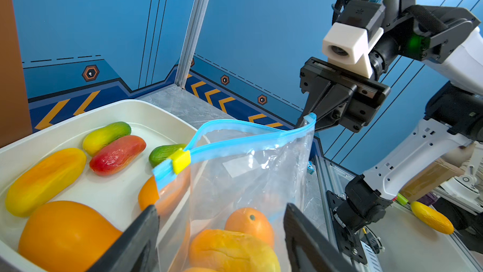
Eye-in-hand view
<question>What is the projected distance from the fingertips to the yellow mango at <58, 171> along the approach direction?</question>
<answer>0.169m</answer>
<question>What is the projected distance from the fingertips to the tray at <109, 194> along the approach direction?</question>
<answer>0.184m</answer>
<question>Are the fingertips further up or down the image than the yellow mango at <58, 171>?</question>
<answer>down</answer>
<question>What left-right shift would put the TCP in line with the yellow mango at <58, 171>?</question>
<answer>0.282m left</answer>
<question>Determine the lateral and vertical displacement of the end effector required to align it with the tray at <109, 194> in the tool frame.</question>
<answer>0.222m left / 0.206m down</answer>
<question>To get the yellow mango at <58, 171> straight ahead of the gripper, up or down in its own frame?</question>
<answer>down</answer>
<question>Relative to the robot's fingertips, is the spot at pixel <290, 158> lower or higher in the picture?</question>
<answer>higher</answer>
